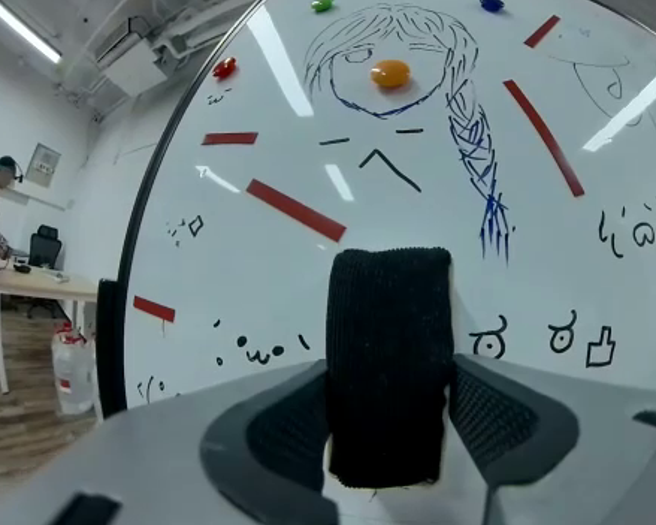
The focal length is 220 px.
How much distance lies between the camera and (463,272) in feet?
0.34

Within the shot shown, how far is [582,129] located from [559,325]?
150 millimetres

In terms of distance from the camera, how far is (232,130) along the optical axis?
0.575 ft

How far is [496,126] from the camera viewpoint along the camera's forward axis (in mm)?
107

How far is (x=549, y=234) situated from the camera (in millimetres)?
89

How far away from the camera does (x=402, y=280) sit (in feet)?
0.33

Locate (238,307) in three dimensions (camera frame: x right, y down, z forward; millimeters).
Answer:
(-58, 29, 146)

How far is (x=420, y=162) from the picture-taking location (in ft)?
0.40

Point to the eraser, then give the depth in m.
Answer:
[389,317], 0.098 m

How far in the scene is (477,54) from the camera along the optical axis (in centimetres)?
11.7

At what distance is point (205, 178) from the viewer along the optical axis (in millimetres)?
175

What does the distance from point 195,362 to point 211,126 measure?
19.6 cm

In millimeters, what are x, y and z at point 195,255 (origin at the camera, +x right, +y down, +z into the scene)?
(-99, -5, 165)

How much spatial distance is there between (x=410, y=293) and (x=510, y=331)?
0.205 feet

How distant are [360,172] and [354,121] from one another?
0.04 metres

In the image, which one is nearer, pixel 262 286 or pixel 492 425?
pixel 492 425

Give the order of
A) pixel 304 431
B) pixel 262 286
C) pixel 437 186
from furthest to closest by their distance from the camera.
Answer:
pixel 262 286
pixel 437 186
pixel 304 431

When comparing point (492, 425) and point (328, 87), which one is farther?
point (328, 87)

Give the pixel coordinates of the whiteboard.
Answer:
[625, 138]
